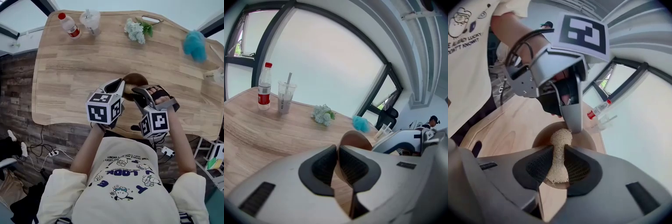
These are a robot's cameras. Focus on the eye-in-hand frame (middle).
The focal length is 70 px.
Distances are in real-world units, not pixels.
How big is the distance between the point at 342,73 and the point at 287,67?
0.667 meters

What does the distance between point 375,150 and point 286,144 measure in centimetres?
26.0

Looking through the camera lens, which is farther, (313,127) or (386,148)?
(313,127)

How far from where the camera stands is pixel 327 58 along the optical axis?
0.626 m

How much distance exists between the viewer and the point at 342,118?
58.1 cm

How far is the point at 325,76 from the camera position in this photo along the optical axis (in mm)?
741

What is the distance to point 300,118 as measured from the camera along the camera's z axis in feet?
1.101

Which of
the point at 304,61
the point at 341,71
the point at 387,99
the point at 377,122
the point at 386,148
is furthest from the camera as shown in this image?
the point at 387,99

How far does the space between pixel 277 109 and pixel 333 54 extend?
789 millimetres

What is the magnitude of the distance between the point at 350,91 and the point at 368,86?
1.217 feet

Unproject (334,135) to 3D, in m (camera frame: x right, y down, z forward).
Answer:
(-0.009, 0.129, 0.356)

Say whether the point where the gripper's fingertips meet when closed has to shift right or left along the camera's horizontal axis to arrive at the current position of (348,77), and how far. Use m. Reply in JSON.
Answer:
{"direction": "right", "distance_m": 0.162}

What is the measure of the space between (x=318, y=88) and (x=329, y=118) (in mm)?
575

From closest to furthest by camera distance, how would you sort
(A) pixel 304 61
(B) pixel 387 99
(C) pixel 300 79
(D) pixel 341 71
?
(A) pixel 304 61
(C) pixel 300 79
(D) pixel 341 71
(B) pixel 387 99

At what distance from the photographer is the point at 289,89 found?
0.243 meters

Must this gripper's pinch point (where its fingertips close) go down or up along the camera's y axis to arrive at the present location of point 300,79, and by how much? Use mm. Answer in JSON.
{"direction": "up", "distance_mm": 425}

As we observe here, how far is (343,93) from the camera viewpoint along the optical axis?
0.942 meters

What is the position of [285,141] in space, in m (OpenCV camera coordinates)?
(-0.179, 0.107, 0.192)

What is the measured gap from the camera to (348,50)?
0.631 m

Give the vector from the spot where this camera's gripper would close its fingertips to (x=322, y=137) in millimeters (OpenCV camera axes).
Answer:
(-74, 70, 190)

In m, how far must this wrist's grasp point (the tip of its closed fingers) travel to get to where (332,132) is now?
0.266

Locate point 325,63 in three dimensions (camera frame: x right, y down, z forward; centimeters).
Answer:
(-11.5, -56.8, 65.5)

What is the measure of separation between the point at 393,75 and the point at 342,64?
107.5cm

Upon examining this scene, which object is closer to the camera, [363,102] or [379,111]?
[363,102]

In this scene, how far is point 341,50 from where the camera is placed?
611 millimetres

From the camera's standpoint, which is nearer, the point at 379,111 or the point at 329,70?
the point at 329,70

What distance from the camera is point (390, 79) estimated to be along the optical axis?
3.631ft
